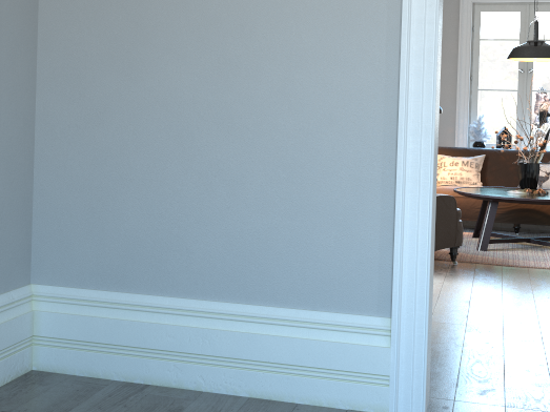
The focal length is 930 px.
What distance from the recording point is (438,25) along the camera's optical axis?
11.4 feet

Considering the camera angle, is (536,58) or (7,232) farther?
(536,58)

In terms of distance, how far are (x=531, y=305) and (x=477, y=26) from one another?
532 centimetres

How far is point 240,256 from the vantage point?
374cm

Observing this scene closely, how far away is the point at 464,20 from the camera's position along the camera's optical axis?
10.4m

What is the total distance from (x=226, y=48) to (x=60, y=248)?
3.63 feet

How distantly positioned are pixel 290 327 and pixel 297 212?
446 mm

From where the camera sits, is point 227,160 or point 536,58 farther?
point 536,58

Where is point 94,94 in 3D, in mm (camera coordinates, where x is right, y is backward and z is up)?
(-754, -3829, 466)

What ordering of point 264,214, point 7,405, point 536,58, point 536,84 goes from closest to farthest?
1. point 7,405
2. point 264,214
3. point 536,58
4. point 536,84

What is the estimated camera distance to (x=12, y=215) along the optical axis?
377 cm

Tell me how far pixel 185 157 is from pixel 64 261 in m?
0.70

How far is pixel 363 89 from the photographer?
141 inches

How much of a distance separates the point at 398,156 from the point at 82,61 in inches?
53.6

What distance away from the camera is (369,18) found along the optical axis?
3.55 meters

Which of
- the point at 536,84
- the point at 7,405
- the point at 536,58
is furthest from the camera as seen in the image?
the point at 536,84

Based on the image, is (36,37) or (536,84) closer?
(36,37)

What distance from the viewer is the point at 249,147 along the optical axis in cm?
370

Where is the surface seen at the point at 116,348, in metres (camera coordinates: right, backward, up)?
(-0.65, -3.86, -0.58)

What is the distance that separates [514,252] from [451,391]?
432 centimetres

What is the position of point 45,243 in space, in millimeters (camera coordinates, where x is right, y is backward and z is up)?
(-976, -3937, -160)

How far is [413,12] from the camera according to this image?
348 cm

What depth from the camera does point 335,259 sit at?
12.0 ft
